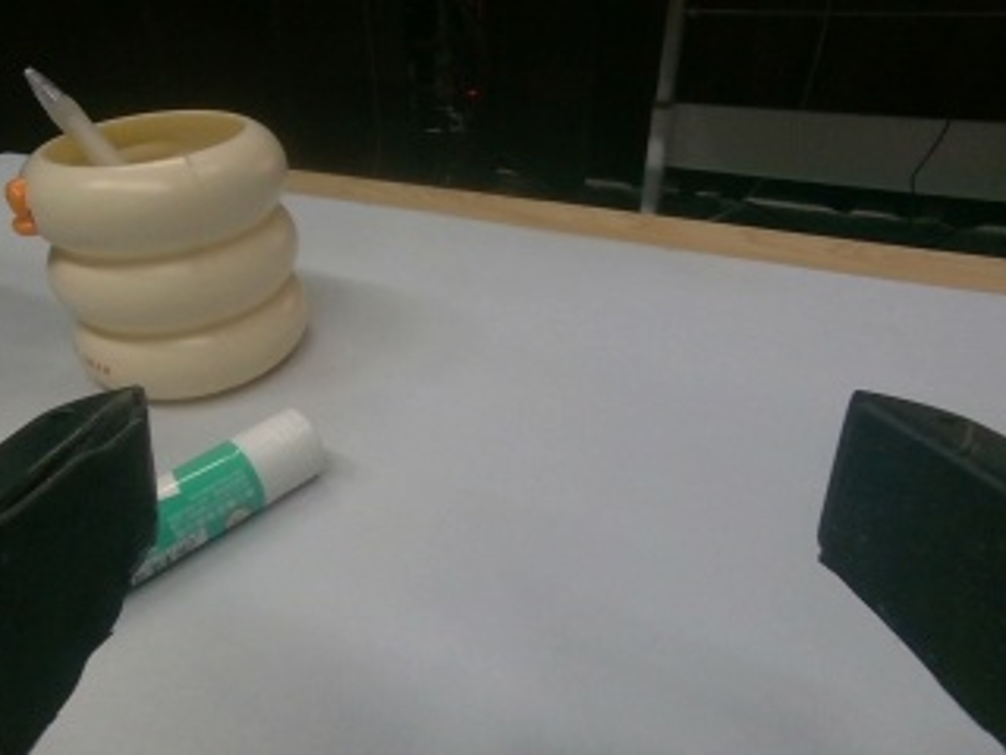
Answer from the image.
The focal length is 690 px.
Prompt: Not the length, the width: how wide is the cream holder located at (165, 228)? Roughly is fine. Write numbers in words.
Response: ten centimetres

